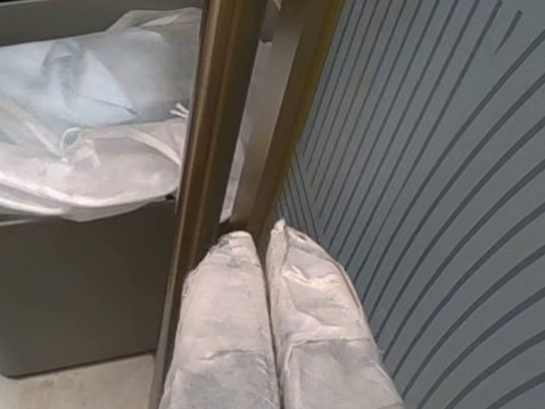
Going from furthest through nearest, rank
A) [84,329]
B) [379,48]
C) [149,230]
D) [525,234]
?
1. [84,329]
2. [149,230]
3. [379,48]
4. [525,234]

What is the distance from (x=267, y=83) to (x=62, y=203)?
7.21 inches

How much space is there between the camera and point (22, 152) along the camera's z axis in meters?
0.554

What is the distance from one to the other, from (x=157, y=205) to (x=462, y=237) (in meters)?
0.321

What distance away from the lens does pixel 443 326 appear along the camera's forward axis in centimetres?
31.4

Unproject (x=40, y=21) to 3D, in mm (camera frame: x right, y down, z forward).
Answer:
(-227, -178, 715)

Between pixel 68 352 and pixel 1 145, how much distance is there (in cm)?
26.8

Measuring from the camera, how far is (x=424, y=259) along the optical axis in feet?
1.053

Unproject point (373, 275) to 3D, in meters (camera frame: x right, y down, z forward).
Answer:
(0.049, 0.035, 0.367)

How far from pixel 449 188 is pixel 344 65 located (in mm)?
111

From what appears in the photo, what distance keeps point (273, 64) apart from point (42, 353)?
17.77 inches

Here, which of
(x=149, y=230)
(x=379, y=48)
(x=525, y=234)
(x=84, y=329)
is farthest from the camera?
(x=84, y=329)

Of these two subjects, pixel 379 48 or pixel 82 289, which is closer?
pixel 379 48

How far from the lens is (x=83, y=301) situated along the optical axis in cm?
66.9

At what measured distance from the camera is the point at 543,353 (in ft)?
0.852

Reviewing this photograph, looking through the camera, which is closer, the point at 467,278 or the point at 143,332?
the point at 467,278

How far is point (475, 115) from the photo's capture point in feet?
0.924

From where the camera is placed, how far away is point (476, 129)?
0.927 feet

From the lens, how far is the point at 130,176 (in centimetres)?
51.2

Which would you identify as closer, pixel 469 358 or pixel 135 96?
pixel 469 358

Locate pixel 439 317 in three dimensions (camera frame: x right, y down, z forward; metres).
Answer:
(0.070, 0.048, 0.317)

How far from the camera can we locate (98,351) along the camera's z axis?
75.8 centimetres

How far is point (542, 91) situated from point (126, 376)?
635 mm
